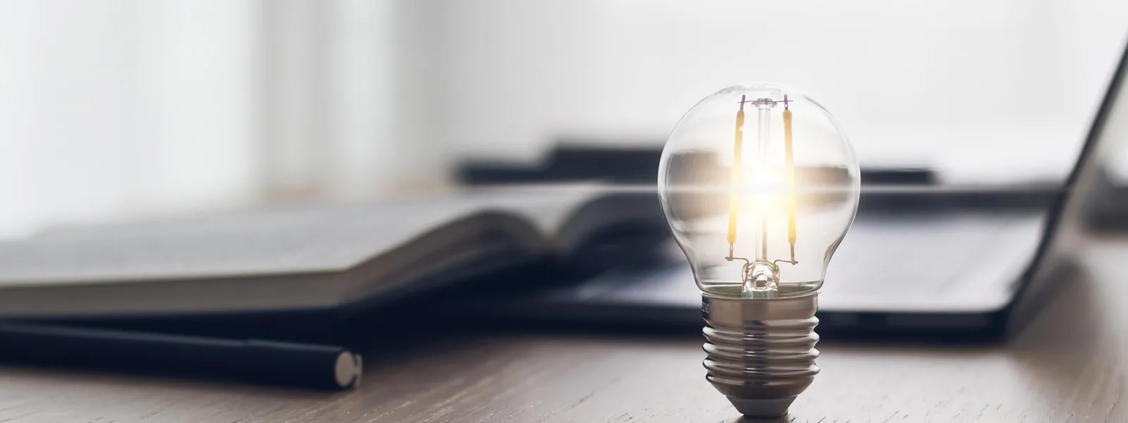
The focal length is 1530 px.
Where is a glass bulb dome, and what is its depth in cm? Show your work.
Pixel: (759, 191)
Edges: (755, 82), (761, 297)
Span in pixels = sqrt((761 - 755)^2 + (297 - 82)^2) = 215 px
True span: about 4.8 cm
Depth = focal length * true span / span in pixels = 1530 * 4.8 / 215 = 34.2 cm
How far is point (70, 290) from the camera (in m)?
0.397
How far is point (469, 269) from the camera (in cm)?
42.4
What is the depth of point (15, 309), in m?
0.406
